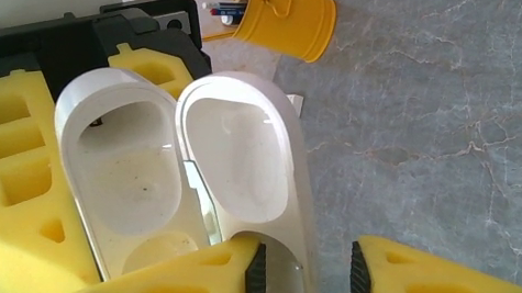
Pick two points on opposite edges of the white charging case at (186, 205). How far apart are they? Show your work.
Physical size ~ 4.3 cm
Edges: (78, 208), (311, 203)
Size in pixels = sqrt((311 - 78)**2 + (208 - 203)**2) = 233 px
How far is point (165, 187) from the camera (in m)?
0.088
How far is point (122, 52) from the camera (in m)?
0.126
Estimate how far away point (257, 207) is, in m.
0.083
